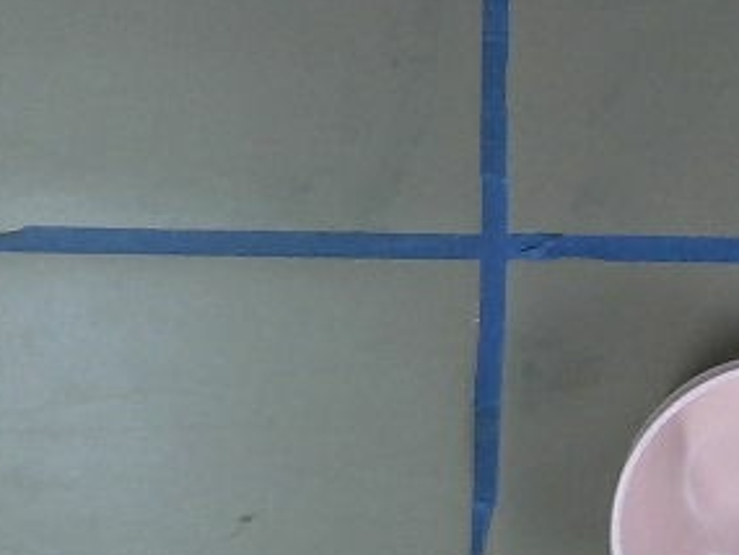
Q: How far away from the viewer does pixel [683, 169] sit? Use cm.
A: 43.0 cm
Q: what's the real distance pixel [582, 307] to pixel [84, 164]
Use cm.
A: 18.9 cm
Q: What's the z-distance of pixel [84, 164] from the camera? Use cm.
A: 45.3 cm
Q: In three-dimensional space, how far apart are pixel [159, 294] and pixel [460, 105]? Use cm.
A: 13.2 cm
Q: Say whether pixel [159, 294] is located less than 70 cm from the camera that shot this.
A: yes
